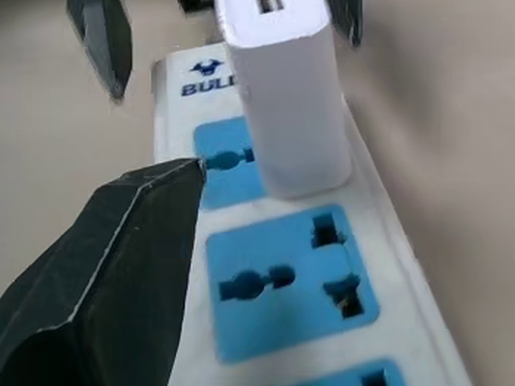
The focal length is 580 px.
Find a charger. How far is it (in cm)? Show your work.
Position in the image: (285, 88)
Opposite edges: (238, 90), (337, 66)
Apparent size = sqrt((337 - 238)^2 + (90 - 66)^2) = 102 px
Real size: about 2.3 cm
Distance from the camera = focal length * real size / apparent size = 580 * 2.3 / 102 = 13.1 cm
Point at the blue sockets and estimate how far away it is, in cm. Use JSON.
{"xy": [288, 276], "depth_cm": 13.6}
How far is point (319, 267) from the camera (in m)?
0.134
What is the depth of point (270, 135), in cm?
13.9
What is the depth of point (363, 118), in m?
0.218
